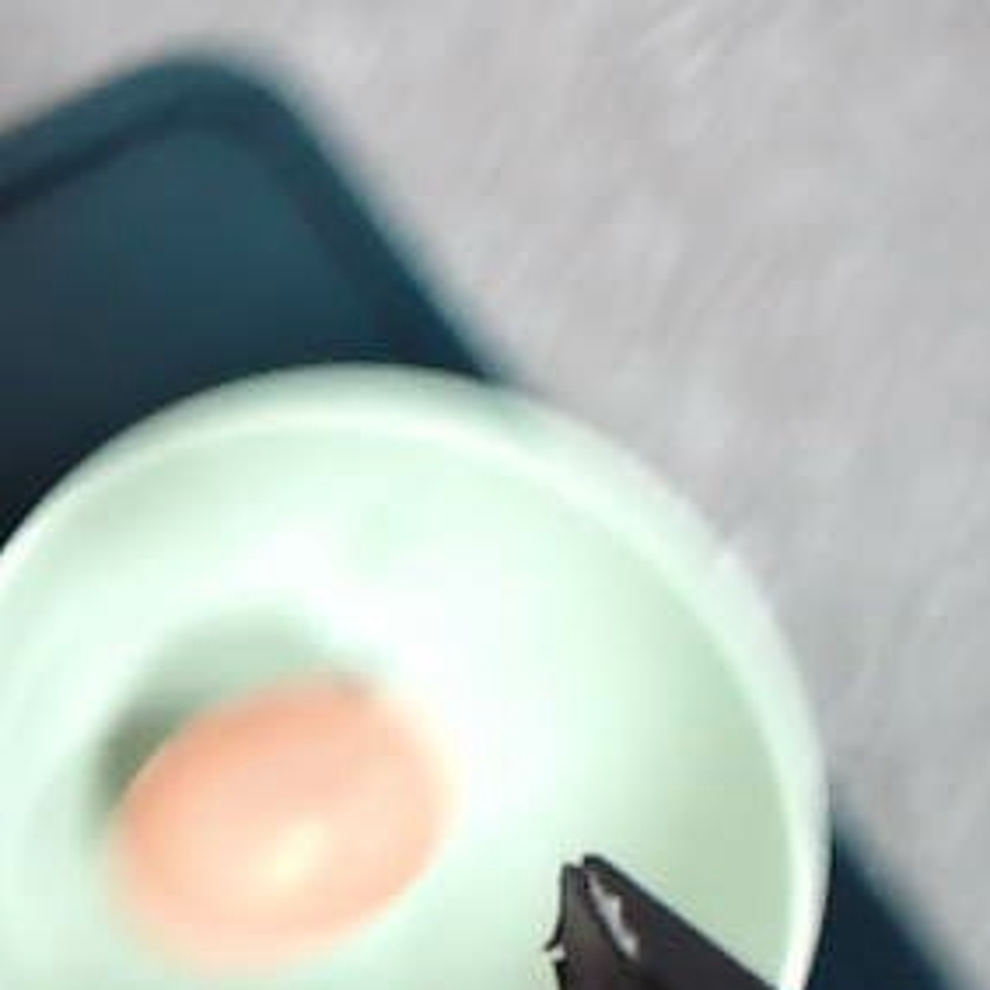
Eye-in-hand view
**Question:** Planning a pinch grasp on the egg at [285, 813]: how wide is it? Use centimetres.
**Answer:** 6.3 centimetres

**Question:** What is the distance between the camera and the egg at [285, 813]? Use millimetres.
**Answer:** 288 millimetres

